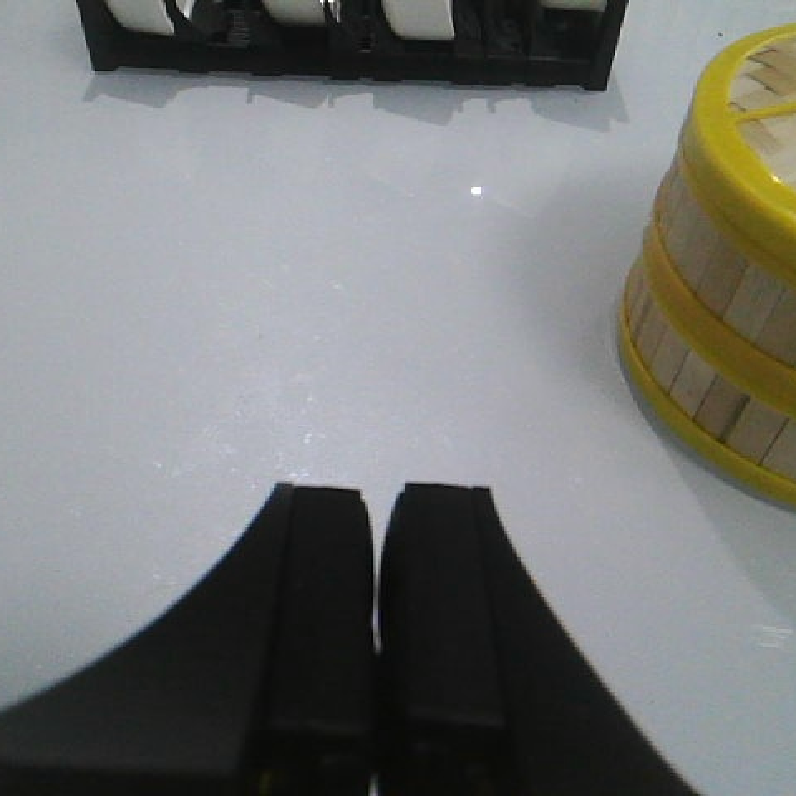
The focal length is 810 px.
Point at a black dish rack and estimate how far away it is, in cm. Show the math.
Location: (508, 42)
Endpoints: (88, 45), (616, 45)
Size in pixels = 616 - 88 = 528 px
Real size ≈ 40.0 cm
Depth = focal length * real size / size in pixels = 810 * 40.0 / 528 = 61.4 cm
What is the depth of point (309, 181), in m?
0.55
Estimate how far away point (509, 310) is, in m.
0.47
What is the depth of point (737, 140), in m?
0.34
